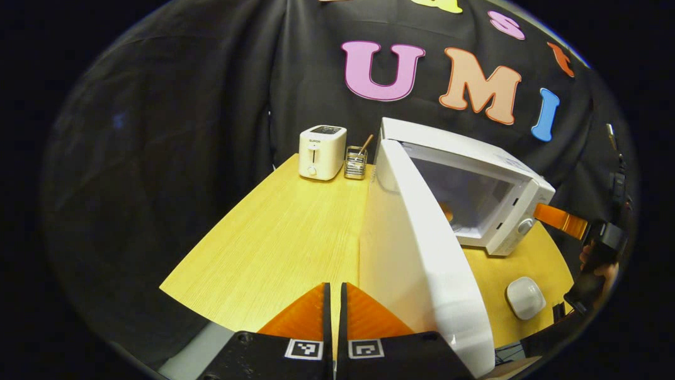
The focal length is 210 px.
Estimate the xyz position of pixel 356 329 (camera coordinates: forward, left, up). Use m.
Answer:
(0.077, -0.009, -0.079)

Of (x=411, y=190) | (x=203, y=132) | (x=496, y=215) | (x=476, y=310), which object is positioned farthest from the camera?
(x=203, y=132)

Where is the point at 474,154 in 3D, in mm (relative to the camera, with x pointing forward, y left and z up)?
(307, -254, 78)

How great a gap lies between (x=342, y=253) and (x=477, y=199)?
366 millimetres

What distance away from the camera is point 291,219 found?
0.46 m

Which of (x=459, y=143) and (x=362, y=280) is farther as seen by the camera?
(x=459, y=143)

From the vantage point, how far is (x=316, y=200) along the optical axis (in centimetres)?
54.8

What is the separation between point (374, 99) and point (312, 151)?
0.37 m

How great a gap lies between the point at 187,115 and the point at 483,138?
1.03 metres

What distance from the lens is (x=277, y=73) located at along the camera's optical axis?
2.369ft

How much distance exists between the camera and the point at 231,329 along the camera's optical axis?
0.20m

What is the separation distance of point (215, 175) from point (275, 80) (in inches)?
21.02

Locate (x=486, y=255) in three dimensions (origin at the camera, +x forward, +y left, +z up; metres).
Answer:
(0.374, -0.372, -0.179)

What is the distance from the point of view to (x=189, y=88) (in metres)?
0.40

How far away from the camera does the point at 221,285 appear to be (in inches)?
10.62

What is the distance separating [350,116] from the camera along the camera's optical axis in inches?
31.10

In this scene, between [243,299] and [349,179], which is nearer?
[243,299]

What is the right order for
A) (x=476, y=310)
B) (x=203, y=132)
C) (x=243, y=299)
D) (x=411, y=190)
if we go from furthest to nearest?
1. (x=203, y=132)
2. (x=243, y=299)
3. (x=411, y=190)
4. (x=476, y=310)

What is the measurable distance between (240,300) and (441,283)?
0.31 metres

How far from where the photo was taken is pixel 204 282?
0.868 ft

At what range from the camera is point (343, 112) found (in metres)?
0.79

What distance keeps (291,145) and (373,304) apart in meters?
0.88
